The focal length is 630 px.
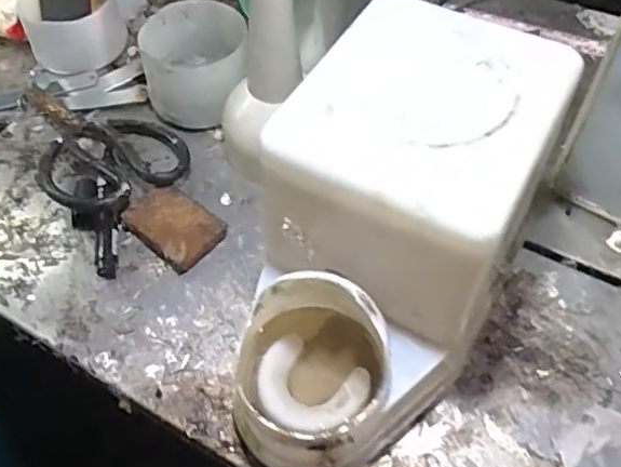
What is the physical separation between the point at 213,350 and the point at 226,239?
0.090 metres

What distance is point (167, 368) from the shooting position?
41.5 centimetres

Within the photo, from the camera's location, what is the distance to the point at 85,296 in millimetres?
450

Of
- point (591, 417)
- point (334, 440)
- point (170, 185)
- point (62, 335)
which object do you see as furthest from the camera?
point (170, 185)

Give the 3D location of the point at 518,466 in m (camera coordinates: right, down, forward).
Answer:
(0.124, 0.139, 0.376)

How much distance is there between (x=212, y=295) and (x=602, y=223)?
0.970 ft

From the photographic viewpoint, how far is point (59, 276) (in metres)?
0.460

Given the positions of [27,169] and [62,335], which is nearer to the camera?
[62,335]

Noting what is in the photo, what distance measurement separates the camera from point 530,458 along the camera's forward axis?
1.241 ft

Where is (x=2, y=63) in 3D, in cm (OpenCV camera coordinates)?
(-29.9, -16.5, 60.8)

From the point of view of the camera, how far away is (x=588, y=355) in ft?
1.365

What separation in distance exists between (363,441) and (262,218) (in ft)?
0.648

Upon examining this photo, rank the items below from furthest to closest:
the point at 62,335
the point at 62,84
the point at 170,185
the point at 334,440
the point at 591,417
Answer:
the point at 62,84 → the point at 170,185 → the point at 62,335 → the point at 591,417 → the point at 334,440

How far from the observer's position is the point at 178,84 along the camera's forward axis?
1.674 feet

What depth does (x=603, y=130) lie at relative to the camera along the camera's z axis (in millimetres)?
439

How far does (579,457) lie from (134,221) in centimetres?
34.6

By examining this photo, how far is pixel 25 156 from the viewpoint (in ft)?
1.730

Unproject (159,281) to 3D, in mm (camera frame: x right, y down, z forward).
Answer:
(-110, 35, 454)

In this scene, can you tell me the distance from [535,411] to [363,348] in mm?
117

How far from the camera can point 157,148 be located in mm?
536

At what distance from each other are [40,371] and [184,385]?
29.8 centimetres

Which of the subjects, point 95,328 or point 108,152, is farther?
point 108,152

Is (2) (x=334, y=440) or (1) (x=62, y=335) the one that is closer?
(2) (x=334, y=440)
